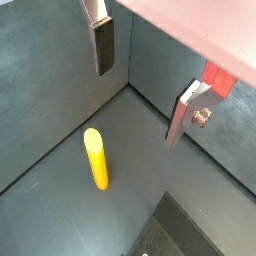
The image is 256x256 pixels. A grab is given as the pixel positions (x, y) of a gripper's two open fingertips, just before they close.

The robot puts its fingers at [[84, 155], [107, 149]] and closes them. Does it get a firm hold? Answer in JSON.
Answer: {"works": true}

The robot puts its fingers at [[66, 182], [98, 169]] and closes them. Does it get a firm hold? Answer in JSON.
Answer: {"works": false, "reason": "finger_hits_object"}

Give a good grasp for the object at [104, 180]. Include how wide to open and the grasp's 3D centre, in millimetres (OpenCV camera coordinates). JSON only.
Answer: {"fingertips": [[81, 160], [110, 149]], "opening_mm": 45, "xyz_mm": [-44, 30, 241]}

